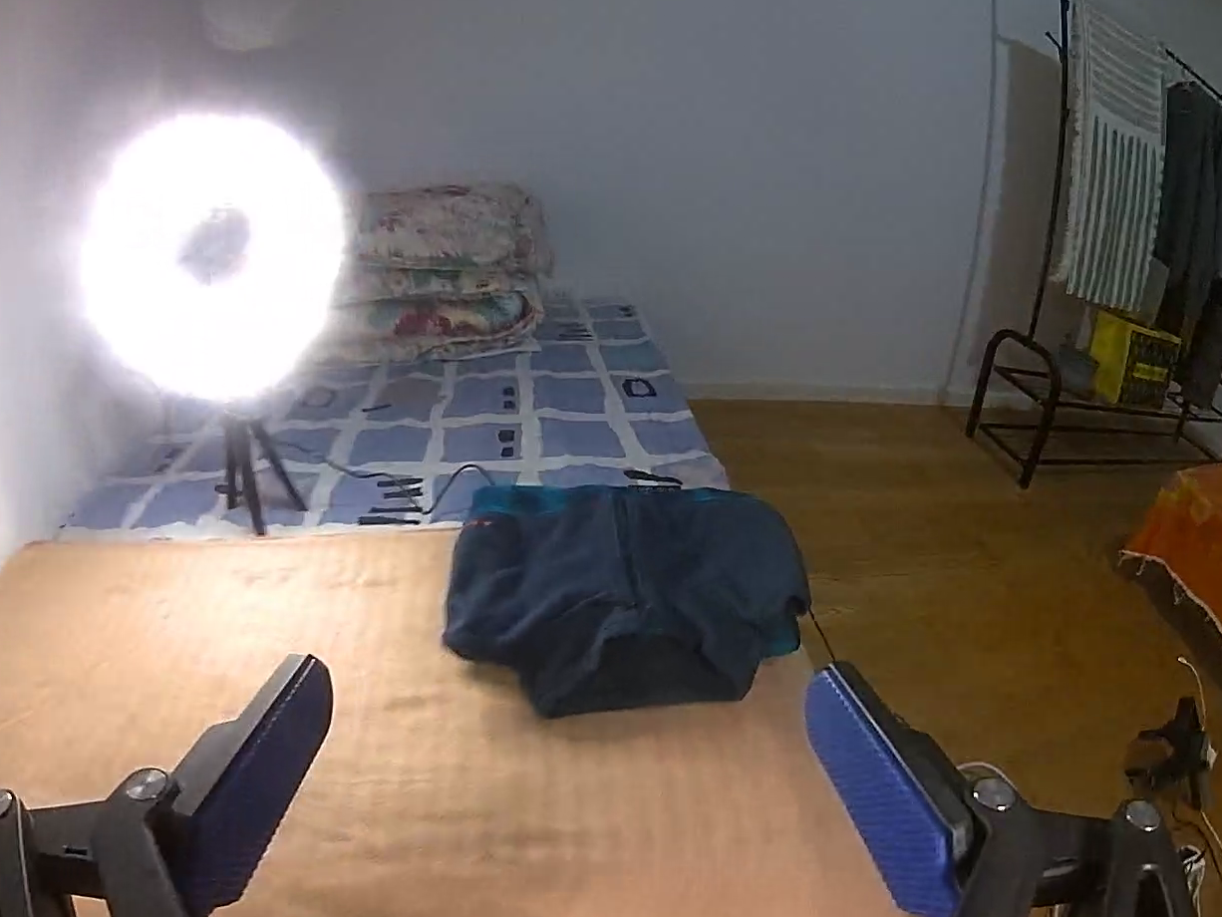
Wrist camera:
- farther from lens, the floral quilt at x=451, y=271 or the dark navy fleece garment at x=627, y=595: floral quilt
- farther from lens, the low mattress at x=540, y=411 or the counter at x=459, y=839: low mattress
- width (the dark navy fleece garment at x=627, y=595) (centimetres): 31.5
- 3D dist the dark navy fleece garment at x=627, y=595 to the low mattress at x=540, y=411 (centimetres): 55.6
